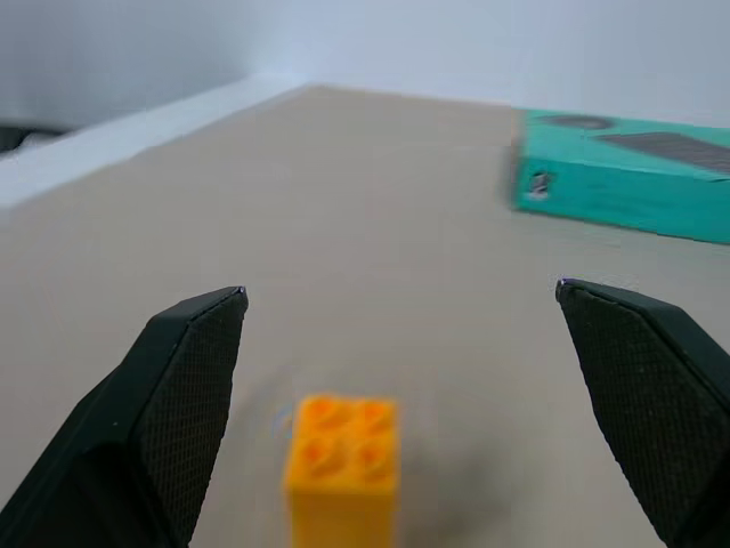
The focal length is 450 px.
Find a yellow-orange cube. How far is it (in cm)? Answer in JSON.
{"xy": [341, 468], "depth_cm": 11.4}
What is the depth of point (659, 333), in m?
0.071
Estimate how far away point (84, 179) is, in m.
0.370
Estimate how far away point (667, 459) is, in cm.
6.7
